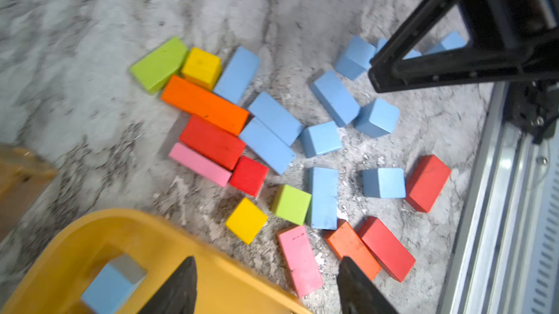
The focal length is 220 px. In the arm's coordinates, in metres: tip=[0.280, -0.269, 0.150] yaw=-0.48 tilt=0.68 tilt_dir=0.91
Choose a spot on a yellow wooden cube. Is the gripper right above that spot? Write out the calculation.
Yellow wooden cube: pixel (247, 218)
Where the gripper would land: (246, 226)
Offset right in the image ~ 0.000 m
Offset up in the image ~ 0.006 m
Image right, in the arm's axes = (cos(yaw), sin(yaw)) = (cos(-0.48), sin(-0.48)) = (0.887, -0.462)
Image up, in the arm's axes = (-sin(yaw), cos(yaw)) = (0.462, 0.887)
Move = offset right * image right + offset up * image up = 0.000 * (0.887, -0.462) + 0.006 * (0.462, 0.887) = (0.003, 0.005) m
Target = tip + move = (0.280, -0.269) + (0.003, 0.005) = (0.283, -0.264) m
Distance to move = sqrt(0.003**2 + 0.005**2) = 0.006 m
Lined up (within 0.02 m)? 0.006 < 0.02, so yes
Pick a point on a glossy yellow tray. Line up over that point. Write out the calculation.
Glossy yellow tray: pixel (243, 304)
Where the gripper would land: (246, 226)
Offset right in the image ~ -0.001 m
Offset up in the image ~ -0.073 m
Image right, in the arm's axes = (cos(yaw), sin(yaw)) = (cos(-0.48), sin(-0.48)) = (0.887, -0.462)
Image up, in the arm's axes = (-sin(yaw), cos(yaw)) = (0.462, 0.887)
Move = offset right * image right + offset up * image up = -0.001 * (0.887, -0.462) + (-0.073) * (0.462, 0.887) = (-0.035, -0.064) m
Target = tip + move = (0.280, -0.269) + (-0.035, -0.064) = (0.245, -0.333) m
Distance to move = sqrt((-0.035)**2 + (-0.064)**2) = 0.073 m
Lined up before moving (within 0.02 m)? 0.073 >= 0.02, so no
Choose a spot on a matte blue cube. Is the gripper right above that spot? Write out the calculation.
Matte blue cube: pixel (378, 118)
Where the gripper would land: (246, 226)
Offset right in the image ~ 0.141 m
Offset up in the image ~ 0.102 m
Image right, in the arm's axes = (cos(yaw), sin(yaw)) = (cos(-0.48), sin(-0.48)) = (0.887, -0.462)
Image up, in the arm's axes = (-sin(yaw), cos(yaw)) = (0.462, 0.887)
Move = offset right * image right + offset up * image up = 0.141 * (0.887, -0.462) + 0.102 * (0.462, 0.887) = (0.172, 0.025) m
Target = tip + move = (0.280, -0.269) + (0.172, 0.025) = (0.452, -0.244) m
Distance to move = sqrt(0.172**2 + 0.025**2) = 0.174 m
Lined up (within 0.02 m)? 0.174 >= 0.02, so no
